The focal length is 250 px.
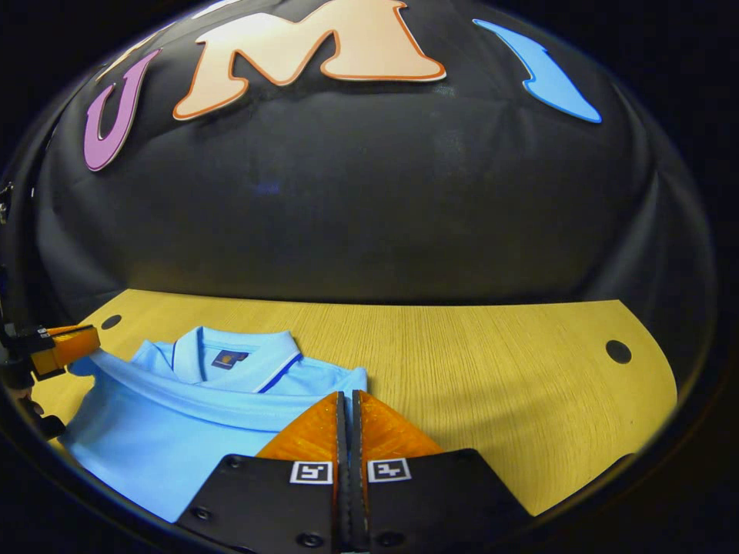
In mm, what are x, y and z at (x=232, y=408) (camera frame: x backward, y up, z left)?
(-169, -137, 123)

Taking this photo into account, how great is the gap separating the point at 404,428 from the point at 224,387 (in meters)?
0.204

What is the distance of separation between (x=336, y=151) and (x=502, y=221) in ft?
0.745

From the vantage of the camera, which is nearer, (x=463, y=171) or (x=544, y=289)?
(x=463, y=171)

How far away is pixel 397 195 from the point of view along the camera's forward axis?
27.5cm

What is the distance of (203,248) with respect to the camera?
0.319 metres

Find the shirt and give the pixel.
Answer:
[163, 438]

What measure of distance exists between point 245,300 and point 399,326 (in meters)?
0.258

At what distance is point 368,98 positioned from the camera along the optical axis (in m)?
0.216

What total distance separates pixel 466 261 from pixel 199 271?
417mm

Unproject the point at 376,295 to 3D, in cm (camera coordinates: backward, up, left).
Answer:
(-35.0, -3.0, -1.0)

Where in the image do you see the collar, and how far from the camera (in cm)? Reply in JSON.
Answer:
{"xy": [232, 358], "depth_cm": 24.9}

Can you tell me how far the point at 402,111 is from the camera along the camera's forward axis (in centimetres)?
22.3

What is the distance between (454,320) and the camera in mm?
313

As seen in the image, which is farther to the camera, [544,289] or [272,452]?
[544,289]

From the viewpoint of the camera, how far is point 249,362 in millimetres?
235

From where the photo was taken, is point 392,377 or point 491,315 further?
point 491,315

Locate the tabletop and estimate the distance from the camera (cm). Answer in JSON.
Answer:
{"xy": [509, 385], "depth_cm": 20.0}

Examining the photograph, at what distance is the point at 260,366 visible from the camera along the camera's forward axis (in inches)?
9.09

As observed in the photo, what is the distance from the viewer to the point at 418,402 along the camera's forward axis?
0.197 meters
